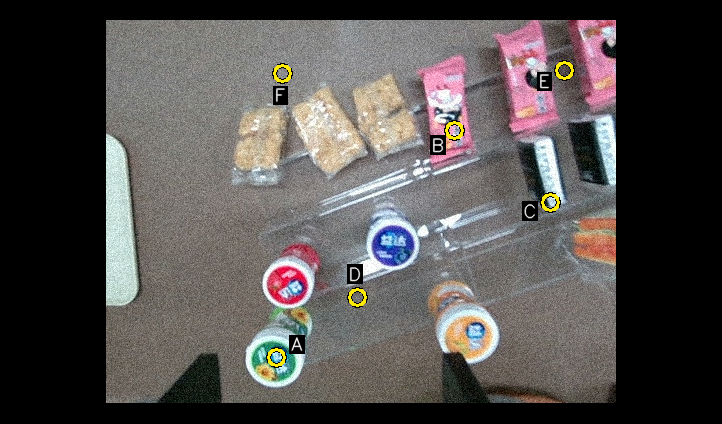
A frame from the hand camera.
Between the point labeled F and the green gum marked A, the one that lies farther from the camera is the point labeled F.
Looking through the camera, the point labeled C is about 41.0cm away.
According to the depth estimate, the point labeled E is 51.3cm from the camera.
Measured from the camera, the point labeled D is 58.0cm away.
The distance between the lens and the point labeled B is 47.3cm.
